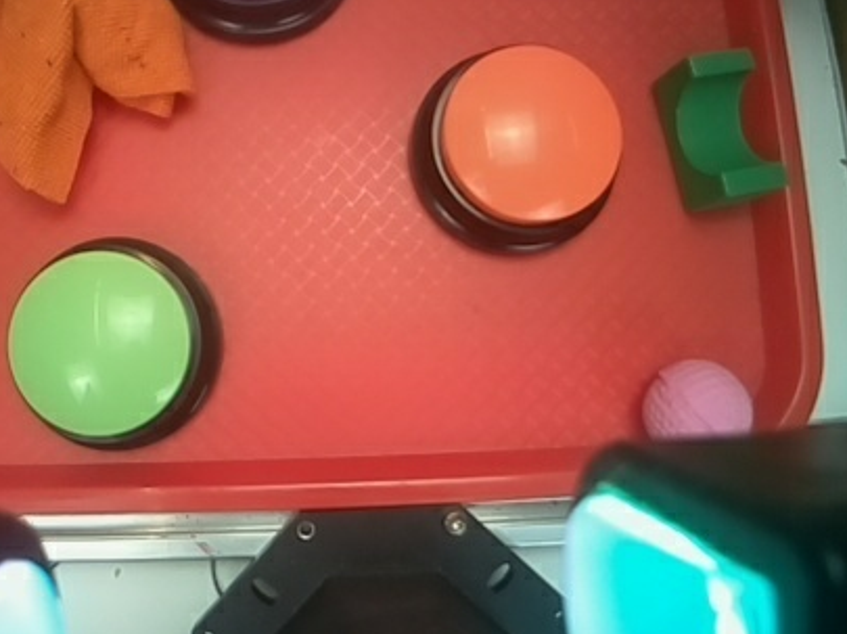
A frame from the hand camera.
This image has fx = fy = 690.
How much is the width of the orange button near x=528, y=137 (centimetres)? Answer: That'd be about 7.4 cm.
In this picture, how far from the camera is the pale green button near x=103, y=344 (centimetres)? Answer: Somewhere near 25.0 cm.
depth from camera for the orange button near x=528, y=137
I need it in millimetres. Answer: 271 mm, roughly.
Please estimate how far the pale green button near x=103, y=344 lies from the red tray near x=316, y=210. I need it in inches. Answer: About 4.3 in, straight-line.
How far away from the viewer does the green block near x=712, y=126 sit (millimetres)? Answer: The green block near x=712, y=126 sits about 294 mm away.
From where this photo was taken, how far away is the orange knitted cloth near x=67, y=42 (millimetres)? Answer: It's about 275 mm away.
